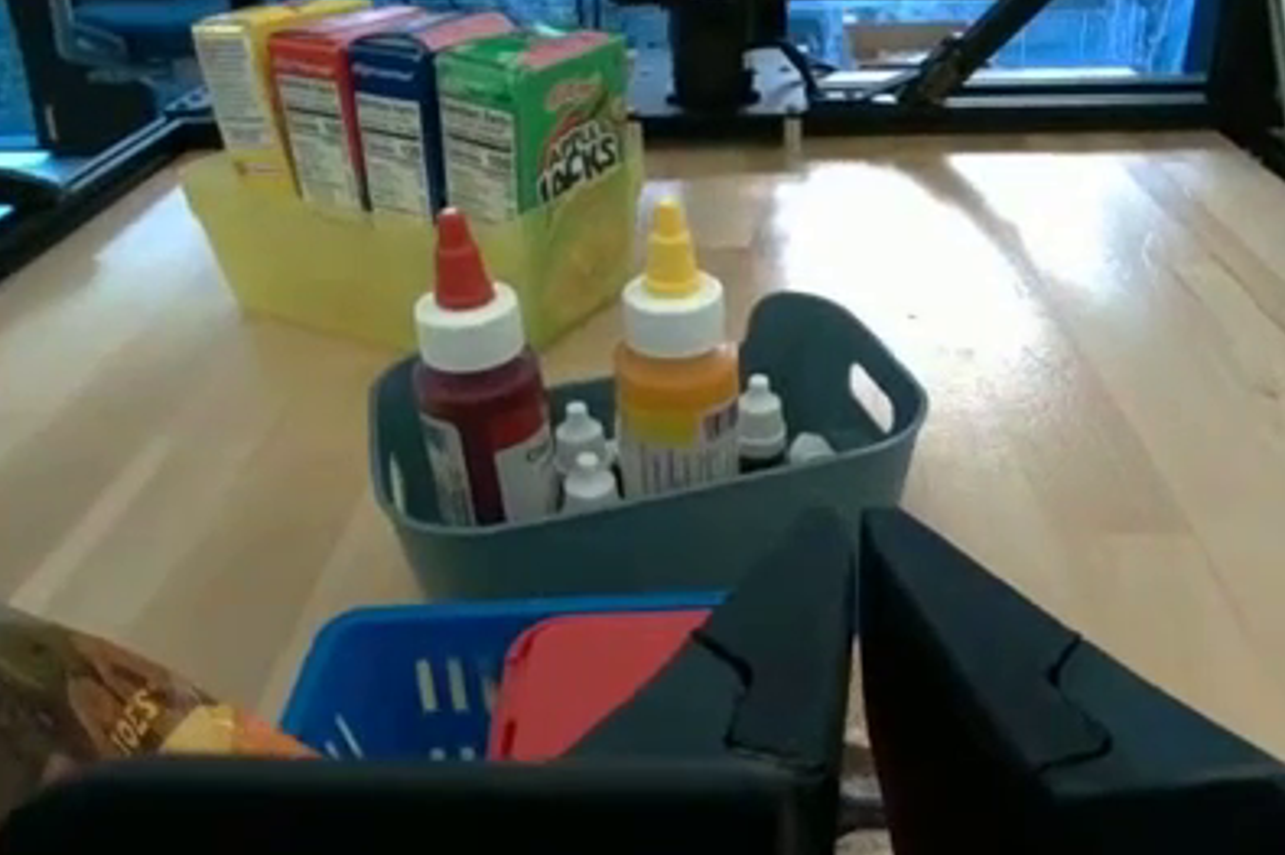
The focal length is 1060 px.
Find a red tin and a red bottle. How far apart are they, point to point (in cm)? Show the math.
Red tin: pixel (593, 684), depth ~ 18.0 cm
Red bottle: pixel (470, 391), depth ~ 27.8 cm
Gap in the image plane ~ 6.7 cm
Depth gap = 27.8 - 18.0 = 9.8 cm
Total distance = sqrt(gap in the image plane**2 + depth gap**2) = sqrt(6.7**2 + 9.8**2) = 11.9 cm
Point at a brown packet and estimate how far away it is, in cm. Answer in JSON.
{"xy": [56, 729], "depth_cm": 14.9}
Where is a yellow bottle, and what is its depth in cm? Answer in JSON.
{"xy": [668, 359], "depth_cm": 28.4}
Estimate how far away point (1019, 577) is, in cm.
32.7
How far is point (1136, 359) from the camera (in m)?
0.446
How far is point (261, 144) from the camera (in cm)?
47.5
